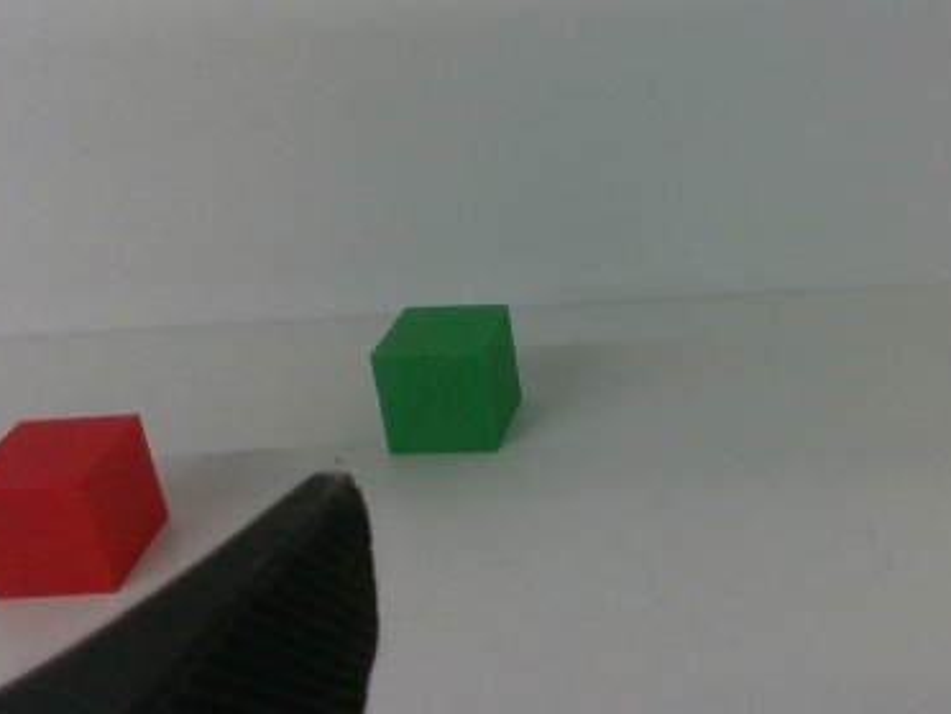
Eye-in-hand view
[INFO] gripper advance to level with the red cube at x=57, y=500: 28.0 centimeters
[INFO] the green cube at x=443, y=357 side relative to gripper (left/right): left
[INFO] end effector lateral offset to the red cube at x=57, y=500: left: 23.6 centimeters
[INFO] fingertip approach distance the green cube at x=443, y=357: 36.3 centimeters
